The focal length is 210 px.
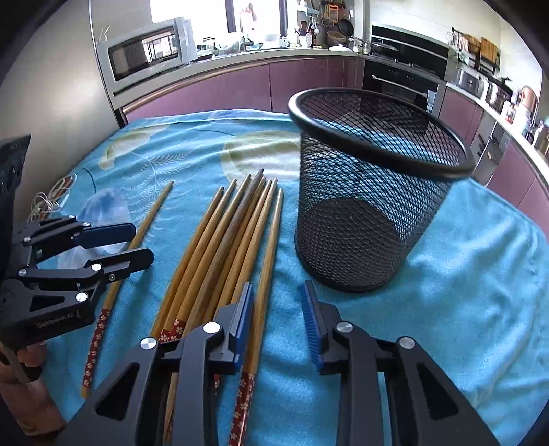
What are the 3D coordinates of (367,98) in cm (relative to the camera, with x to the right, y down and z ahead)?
(5.6, -8.6, 10.0)

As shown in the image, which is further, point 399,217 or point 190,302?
point 190,302

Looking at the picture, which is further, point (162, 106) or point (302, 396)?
point (162, 106)

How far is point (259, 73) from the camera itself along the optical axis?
30.87 inches

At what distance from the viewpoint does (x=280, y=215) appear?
16.8cm

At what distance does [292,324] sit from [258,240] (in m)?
0.064

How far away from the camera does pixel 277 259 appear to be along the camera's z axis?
0.145 metres

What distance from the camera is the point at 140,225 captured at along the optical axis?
0.169 meters

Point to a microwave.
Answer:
(148, 51)

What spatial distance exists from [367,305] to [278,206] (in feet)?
0.336

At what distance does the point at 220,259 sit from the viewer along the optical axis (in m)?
0.143

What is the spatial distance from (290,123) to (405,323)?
0.865 feet

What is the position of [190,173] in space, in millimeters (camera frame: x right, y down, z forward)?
(-96, -72, 214)

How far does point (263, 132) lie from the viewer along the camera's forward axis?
25.6 cm

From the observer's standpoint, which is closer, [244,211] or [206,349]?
[206,349]

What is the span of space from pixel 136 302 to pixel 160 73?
886 mm

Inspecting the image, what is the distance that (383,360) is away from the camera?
63 mm

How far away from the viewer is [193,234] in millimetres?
160

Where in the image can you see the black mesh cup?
[371,192]
